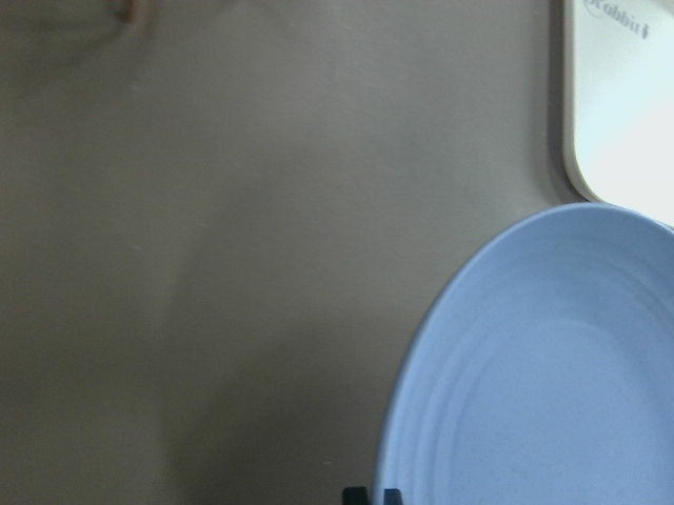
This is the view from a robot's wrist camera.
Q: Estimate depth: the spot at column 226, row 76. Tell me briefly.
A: 21.3 cm or so.
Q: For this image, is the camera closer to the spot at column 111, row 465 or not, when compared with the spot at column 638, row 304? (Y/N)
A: Y
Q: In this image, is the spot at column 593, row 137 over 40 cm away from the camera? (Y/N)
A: N
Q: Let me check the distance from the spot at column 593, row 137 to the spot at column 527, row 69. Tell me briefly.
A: Straight line: 6.5 cm.
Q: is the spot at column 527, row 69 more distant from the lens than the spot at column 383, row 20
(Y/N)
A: Y
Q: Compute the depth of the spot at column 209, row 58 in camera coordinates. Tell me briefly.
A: 21.0 cm, roughly.
